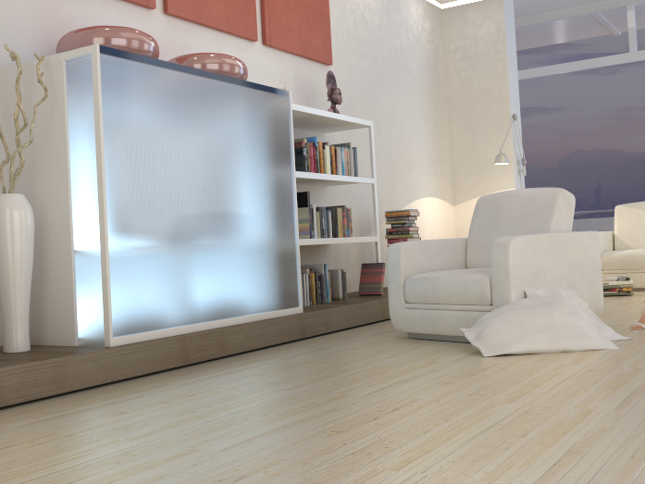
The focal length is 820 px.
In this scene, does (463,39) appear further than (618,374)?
Yes

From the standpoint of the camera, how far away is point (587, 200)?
1589 cm

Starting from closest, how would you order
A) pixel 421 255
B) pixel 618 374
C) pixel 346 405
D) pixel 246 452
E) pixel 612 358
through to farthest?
pixel 246 452 < pixel 346 405 < pixel 618 374 < pixel 612 358 < pixel 421 255

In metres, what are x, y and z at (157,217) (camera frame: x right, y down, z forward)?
(-0.81, -0.12, 4.02)

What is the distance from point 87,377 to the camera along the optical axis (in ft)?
11.6

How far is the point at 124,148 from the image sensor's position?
3.84m

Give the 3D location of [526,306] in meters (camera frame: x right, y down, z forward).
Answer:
(1.03, 0.33, 4.22)

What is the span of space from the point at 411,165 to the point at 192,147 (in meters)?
4.38

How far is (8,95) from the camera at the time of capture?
403 centimetres

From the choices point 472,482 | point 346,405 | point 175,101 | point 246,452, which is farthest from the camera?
point 175,101

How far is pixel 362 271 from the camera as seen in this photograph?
6.59m

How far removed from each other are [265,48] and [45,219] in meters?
2.77

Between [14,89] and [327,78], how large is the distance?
9.72 ft

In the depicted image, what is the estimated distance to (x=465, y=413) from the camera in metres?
2.73

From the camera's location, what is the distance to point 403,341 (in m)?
4.80

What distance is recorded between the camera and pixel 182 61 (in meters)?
4.70

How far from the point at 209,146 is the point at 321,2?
2.93 metres

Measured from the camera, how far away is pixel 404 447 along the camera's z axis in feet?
7.59

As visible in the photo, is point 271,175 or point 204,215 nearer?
point 204,215

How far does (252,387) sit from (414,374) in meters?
0.70

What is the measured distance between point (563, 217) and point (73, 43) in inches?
114

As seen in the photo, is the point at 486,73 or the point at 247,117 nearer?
the point at 247,117

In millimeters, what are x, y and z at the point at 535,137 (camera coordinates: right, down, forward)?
(4025, -1986, 15731)
